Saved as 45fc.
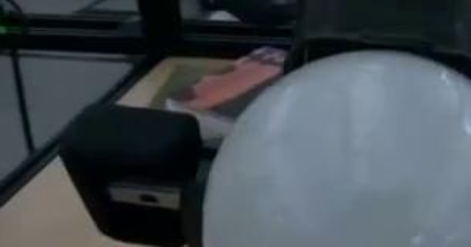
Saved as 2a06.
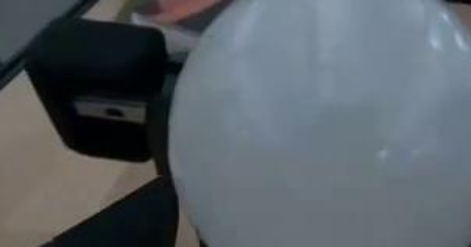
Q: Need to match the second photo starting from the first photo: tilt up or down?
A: Down
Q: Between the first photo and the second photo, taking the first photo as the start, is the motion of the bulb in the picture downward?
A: No
